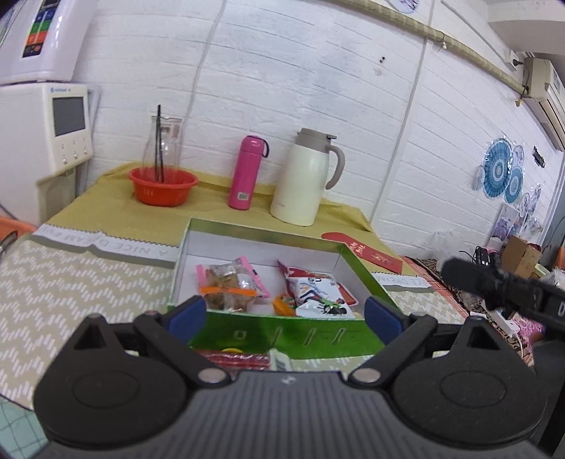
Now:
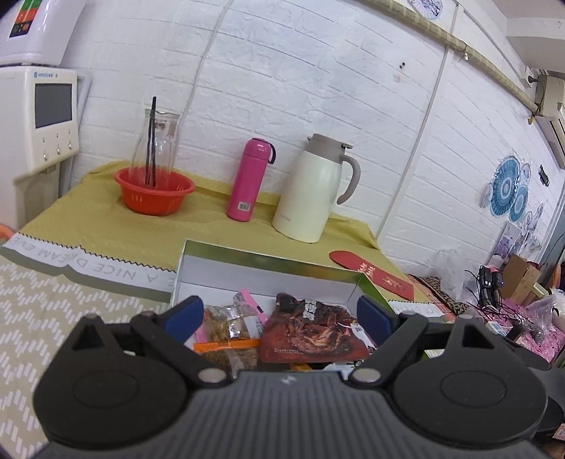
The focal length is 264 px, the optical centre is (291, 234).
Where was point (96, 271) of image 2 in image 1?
[116, 248]
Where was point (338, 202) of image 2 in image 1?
[326, 187]
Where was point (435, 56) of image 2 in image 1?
[415, 48]
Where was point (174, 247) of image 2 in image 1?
[182, 230]
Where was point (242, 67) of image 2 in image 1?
[235, 74]
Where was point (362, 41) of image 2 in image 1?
[342, 40]
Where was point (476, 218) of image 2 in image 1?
[469, 201]
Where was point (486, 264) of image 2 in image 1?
[484, 246]
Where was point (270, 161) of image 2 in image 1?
[264, 155]
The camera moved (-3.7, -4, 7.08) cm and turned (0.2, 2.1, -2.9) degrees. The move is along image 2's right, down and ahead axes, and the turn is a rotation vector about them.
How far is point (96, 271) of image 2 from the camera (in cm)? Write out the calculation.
Same point in image 1: (116, 248)
Lens distortion: too large to triangulate
Depth by eye ≈ 28.5 cm
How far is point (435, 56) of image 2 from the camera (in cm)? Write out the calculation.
Same point in image 1: (415, 48)
Lens distortion: too large to triangulate
Depth by eye ≈ 62.7 cm
